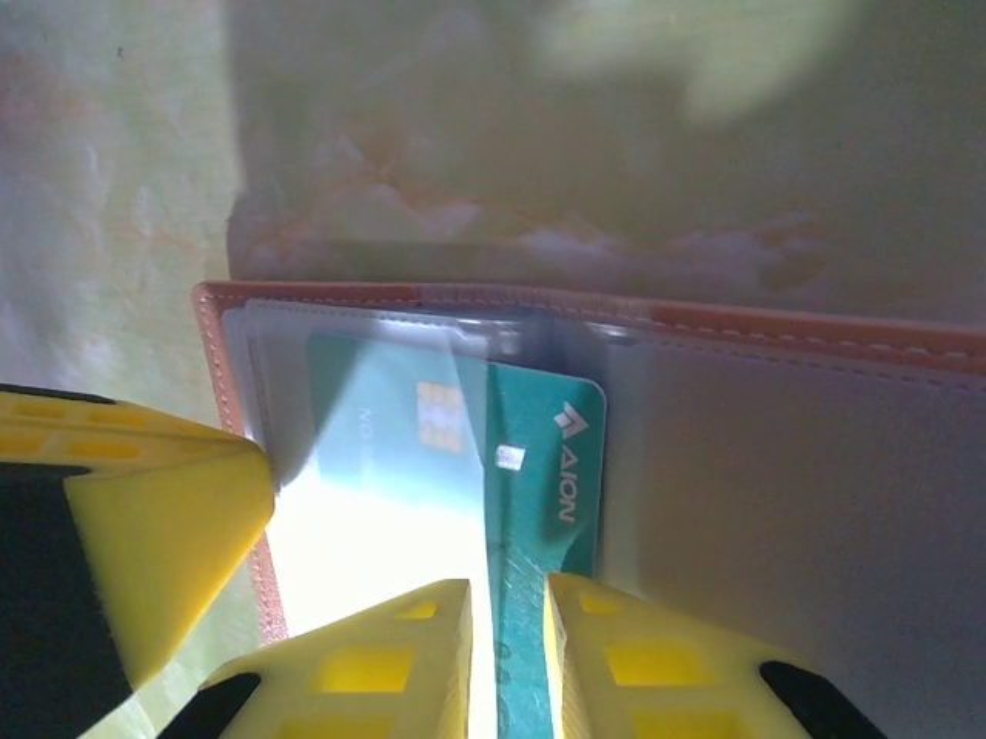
Prompt: pointing at the teal credit card at (543, 462): required horizontal and vertical move
Give it in inches.
Response: 0.2 inches right, then 0.9 inches up.

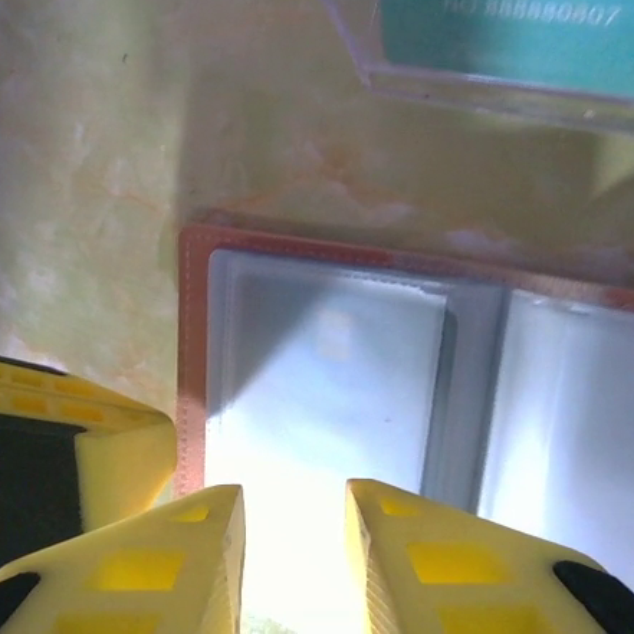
Prompt: pointing at the teal credit card at (539, 9): required horizontal and vertical move
Give it in inches.
Response: 1.5 inches right, then 3.0 inches up.

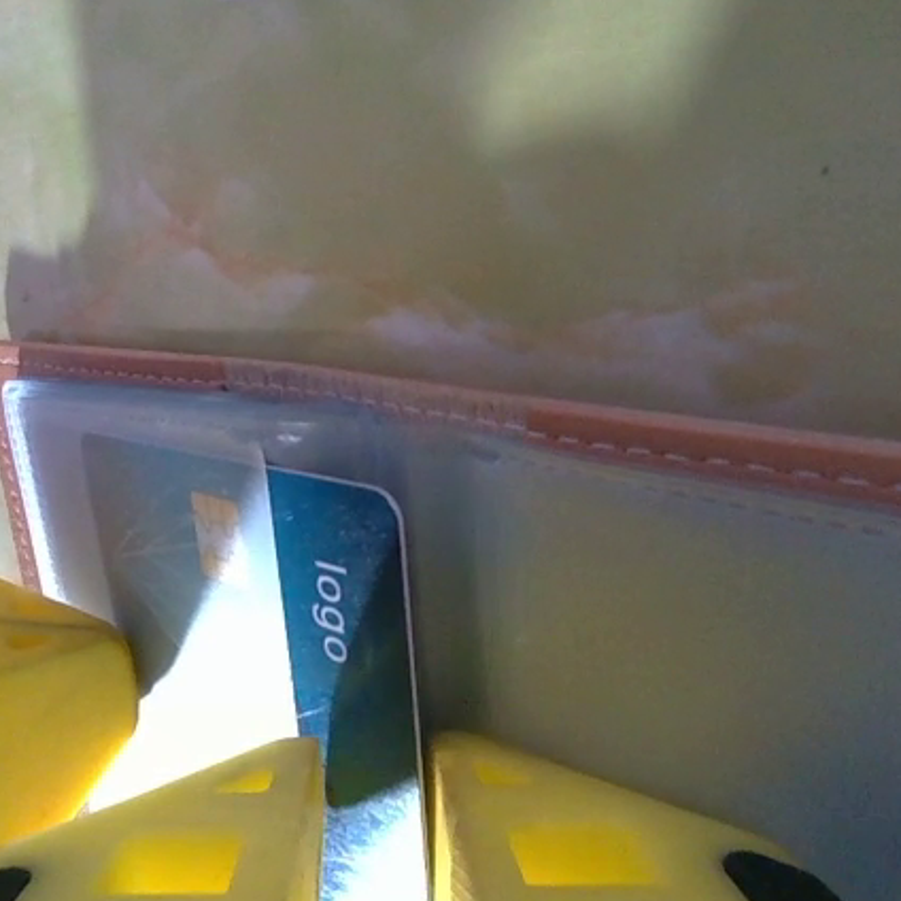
Prompt: pointing at the blue credit card at (343, 600): required horizontal and vertical move
Give it in inches.
Response: 0.1 inches left, then 0.7 inches up.

